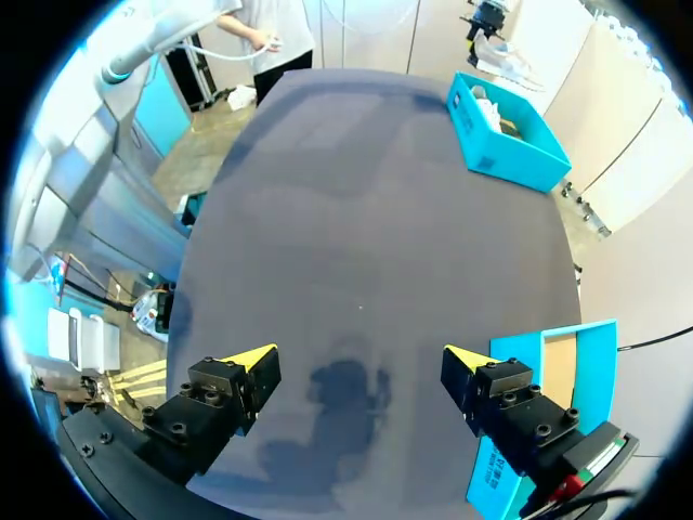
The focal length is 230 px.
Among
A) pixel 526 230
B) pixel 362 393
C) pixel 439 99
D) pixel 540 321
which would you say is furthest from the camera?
pixel 439 99

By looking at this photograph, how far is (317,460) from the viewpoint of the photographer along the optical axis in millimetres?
284

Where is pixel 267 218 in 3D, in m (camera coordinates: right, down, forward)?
(-0.191, -0.098, 0.432)

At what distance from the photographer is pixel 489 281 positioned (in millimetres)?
404

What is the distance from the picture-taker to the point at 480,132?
0.416 meters

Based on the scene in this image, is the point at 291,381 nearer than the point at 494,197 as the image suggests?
Yes

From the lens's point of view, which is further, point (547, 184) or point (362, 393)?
point (547, 184)

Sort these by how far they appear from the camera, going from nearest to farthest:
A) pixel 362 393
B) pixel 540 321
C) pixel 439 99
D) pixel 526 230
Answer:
pixel 362 393, pixel 540 321, pixel 526 230, pixel 439 99

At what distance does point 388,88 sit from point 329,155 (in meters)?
0.432

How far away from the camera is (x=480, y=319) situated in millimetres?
378

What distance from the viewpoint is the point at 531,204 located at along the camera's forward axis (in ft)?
1.573

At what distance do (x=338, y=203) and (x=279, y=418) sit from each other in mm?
422

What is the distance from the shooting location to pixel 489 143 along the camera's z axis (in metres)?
0.404

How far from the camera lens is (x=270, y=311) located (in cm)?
37.1

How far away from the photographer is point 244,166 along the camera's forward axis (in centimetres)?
48.1

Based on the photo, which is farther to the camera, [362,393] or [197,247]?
[197,247]

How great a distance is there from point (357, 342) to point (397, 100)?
0.724m

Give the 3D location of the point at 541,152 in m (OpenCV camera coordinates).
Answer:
(0.438, -0.278, 0.372)

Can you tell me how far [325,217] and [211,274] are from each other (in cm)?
26.0

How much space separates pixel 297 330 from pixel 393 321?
0.163 meters

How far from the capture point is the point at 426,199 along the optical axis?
0.459 meters

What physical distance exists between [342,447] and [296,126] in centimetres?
75.4

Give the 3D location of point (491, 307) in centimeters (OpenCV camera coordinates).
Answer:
(25.0, 7.8, 38.6)
